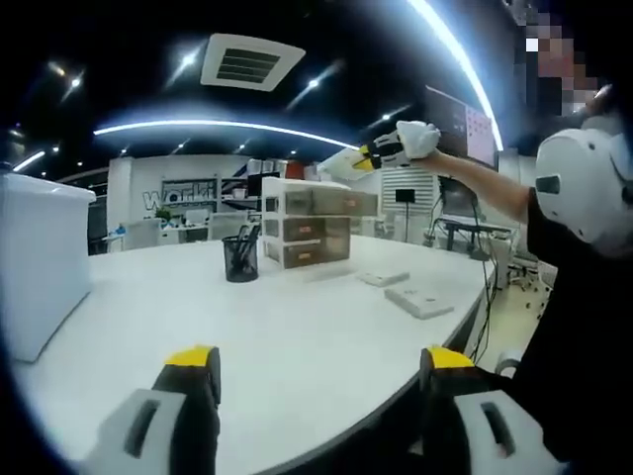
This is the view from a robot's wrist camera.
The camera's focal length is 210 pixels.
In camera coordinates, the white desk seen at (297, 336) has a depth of 0.25 m.
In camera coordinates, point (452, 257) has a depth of 0.73 m.
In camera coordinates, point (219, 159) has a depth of 4.69 m.
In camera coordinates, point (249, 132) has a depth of 3.86 m.
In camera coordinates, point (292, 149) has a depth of 5.19 m.
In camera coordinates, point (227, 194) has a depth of 4.79 m.
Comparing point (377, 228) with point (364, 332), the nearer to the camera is point (364, 332).
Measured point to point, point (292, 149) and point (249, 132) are 1.55 m apart.
